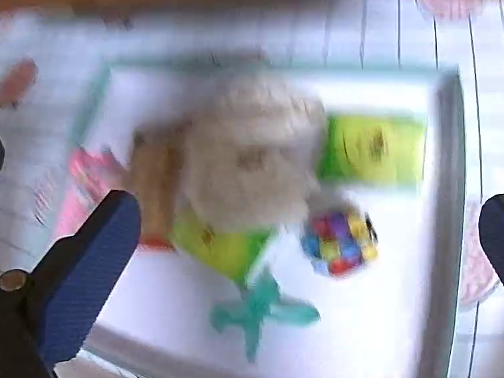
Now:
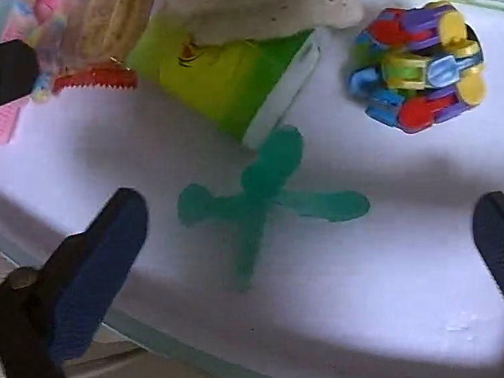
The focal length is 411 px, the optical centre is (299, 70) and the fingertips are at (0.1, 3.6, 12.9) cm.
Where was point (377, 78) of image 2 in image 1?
[321, 250]
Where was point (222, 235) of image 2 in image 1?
[235, 336]
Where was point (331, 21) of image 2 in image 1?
[291, 216]
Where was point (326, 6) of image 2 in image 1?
[287, 207]
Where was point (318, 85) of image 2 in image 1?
[285, 253]
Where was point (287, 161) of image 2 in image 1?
[271, 295]
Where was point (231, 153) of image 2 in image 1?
[237, 291]
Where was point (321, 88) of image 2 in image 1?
[287, 255]
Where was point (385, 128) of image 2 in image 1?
[328, 275]
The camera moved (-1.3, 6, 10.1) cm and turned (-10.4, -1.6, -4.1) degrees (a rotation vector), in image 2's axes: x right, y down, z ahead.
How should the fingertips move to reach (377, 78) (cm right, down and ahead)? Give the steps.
In image 1: (321, 250)
Lens distortion: too large to triangulate
Estimated depth ≈ 14.3 cm
Right of the camera = (x - centre x) × depth / focal length = (377 - 299) × 14.3 / 411 = 2.7 cm
Down from the camera = (y - centre y) × depth / focal length = (78 - 70) × 14.3 / 411 = 0.3 cm
From the fingertips = (right, down, depth) - fingertips = (2.7, 0.3, 14.3) - (0.1, 3.6, 12.9) = (2.6, -3.3, 1.4) cm
Between the fingers? no
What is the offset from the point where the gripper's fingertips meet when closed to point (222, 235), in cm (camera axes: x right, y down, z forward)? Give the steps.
In image 1: (235, 336)
Lens distortion: too large to triangulate
Estimated depth ≈ 14.9 cm
Right of the camera ≈ -3.0 cm
Down from the camera ≈ 6.4 cm
From the fingertips = (right, down, depth) - fingertips = (-3.0, 6.4, 14.9) - (0.1, 3.6, 12.9) = (-3.1, 2.8, 2.0) cm
Between the fingers? no
